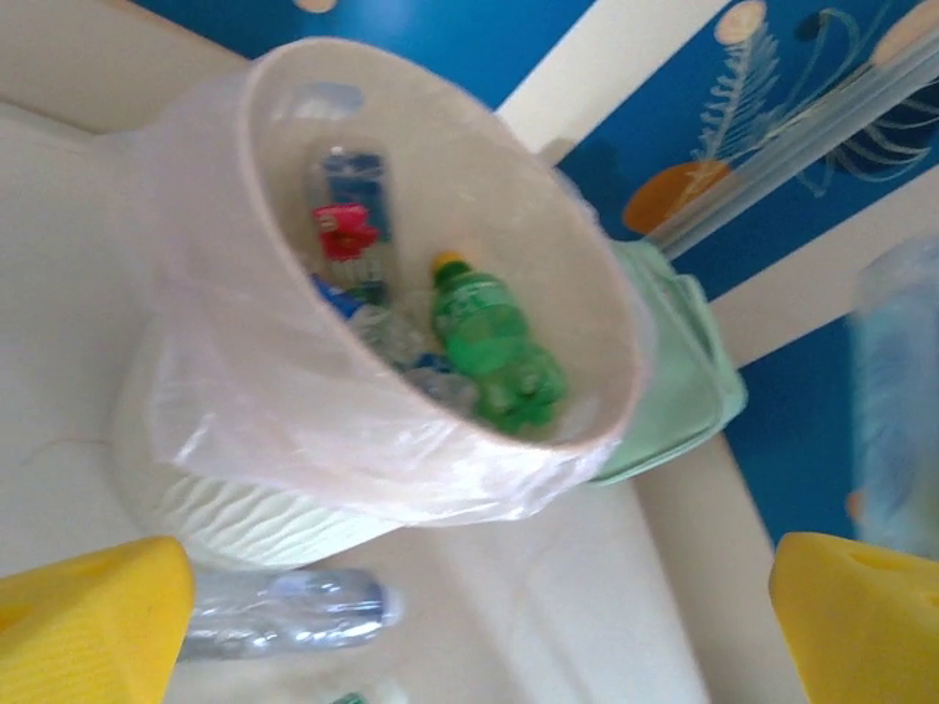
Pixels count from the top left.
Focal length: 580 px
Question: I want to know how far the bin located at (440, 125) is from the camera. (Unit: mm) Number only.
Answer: 391

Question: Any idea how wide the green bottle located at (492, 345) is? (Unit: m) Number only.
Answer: 0.059

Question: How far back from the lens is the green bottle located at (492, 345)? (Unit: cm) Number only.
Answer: 37.0

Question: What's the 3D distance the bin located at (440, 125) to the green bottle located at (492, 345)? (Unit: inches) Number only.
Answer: 6.1

